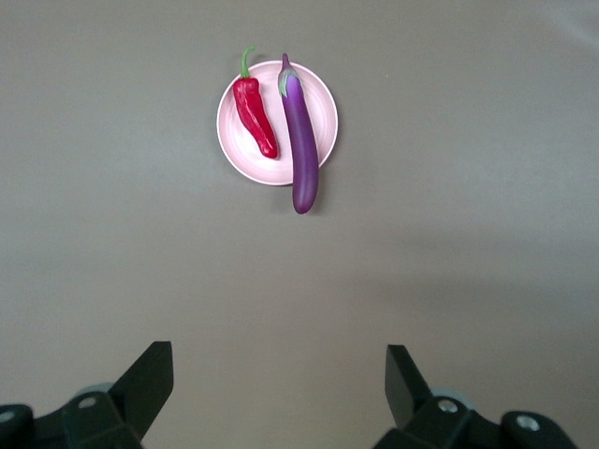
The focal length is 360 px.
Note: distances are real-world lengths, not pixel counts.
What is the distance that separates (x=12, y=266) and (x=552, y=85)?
99.3cm

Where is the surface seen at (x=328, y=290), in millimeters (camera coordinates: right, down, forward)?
(47, 109, 640)

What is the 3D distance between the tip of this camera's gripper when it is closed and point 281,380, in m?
0.543

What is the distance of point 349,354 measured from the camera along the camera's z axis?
651 mm

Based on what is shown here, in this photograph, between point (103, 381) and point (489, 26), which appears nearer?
point (489, 26)

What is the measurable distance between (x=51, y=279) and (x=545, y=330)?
2.921 ft

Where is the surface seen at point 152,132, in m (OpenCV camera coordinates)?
(-0.261, -0.167, 0.627)

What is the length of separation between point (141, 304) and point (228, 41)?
1.598 feet

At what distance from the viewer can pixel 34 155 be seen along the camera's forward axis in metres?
0.640

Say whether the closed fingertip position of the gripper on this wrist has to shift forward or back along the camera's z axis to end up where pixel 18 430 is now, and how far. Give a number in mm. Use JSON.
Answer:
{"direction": "back", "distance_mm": 71}

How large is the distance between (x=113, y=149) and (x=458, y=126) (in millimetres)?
592

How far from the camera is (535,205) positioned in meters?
0.606

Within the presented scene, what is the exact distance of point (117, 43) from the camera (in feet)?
2.013

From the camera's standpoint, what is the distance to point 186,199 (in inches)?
25.05

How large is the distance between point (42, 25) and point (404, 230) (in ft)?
2.335

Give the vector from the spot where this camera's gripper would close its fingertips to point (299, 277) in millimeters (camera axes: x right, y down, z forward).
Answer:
(4, 24, 476)

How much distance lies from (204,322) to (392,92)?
0.518 metres

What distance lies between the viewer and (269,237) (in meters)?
0.636

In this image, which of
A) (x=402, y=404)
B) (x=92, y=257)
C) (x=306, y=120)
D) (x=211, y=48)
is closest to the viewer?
(x=402, y=404)

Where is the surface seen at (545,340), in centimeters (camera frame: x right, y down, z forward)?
(42.5, 19.7, 62.9)

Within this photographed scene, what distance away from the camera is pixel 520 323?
2.059 ft

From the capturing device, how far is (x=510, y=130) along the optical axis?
0.596 m

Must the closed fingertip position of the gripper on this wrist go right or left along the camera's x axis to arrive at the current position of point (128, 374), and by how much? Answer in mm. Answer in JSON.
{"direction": "left", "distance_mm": 48}

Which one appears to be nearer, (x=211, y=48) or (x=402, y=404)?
(x=402, y=404)

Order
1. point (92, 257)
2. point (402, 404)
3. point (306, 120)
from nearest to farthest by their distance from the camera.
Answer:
point (402, 404)
point (306, 120)
point (92, 257)

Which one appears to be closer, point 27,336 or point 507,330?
point 507,330

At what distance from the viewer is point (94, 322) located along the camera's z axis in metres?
0.668
